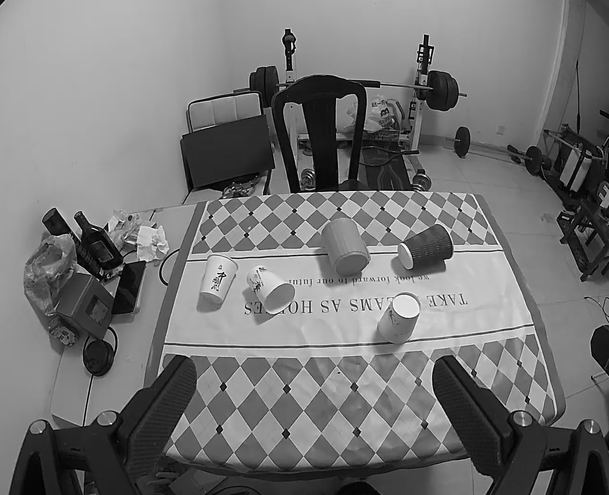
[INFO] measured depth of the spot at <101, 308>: 0.560 m
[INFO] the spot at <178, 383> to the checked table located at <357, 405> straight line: 0.442 m
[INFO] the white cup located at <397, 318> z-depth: 0.476 m
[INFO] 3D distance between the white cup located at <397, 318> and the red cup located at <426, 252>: 0.201 m
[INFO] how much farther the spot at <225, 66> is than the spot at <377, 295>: 1.254 m
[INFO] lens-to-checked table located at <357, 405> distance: 0.446 m
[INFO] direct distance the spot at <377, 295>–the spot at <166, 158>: 1.119 m
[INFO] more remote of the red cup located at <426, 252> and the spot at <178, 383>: The red cup located at <426, 252>
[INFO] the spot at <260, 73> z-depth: 1.765 m
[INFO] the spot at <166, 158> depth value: 1.183 m
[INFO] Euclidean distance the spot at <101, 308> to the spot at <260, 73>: 1.847 m
